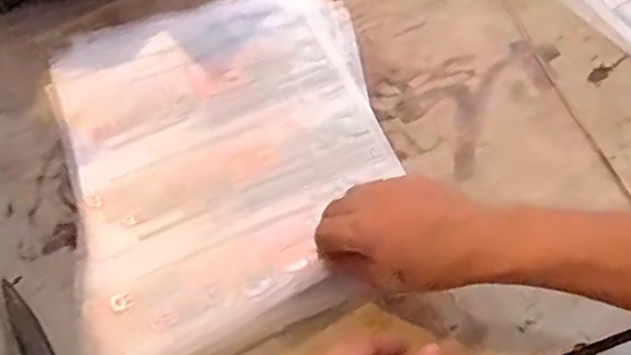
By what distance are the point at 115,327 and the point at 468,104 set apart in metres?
0.357

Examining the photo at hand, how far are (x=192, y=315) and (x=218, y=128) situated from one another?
0.170 metres

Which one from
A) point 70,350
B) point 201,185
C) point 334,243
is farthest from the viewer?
point 201,185

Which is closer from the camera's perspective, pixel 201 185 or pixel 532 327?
pixel 532 327

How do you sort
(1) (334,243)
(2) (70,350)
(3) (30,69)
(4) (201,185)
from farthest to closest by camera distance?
(3) (30,69) > (4) (201,185) > (2) (70,350) > (1) (334,243)

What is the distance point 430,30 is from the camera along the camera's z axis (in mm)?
686

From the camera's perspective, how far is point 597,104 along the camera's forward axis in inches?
23.31

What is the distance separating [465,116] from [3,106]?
0.434m

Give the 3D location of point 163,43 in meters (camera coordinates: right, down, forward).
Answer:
(-0.143, -0.130, 0.694)

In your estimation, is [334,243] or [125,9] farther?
[125,9]

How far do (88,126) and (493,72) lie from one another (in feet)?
1.252

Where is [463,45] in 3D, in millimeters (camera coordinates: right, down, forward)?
(150, -133, 670)

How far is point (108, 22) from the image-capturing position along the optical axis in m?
0.741

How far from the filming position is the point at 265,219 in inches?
22.60

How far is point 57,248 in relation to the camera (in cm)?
60.7

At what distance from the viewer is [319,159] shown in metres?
0.595

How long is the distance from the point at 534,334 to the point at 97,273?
34.9 centimetres

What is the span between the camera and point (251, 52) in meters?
0.676

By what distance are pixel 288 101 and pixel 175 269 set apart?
0.587ft

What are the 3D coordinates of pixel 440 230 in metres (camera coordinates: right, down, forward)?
(0.080, 0.034, 0.425)

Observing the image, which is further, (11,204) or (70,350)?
(11,204)

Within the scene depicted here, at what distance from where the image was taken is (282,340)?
1.723ft

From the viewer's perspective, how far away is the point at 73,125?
2.197 ft
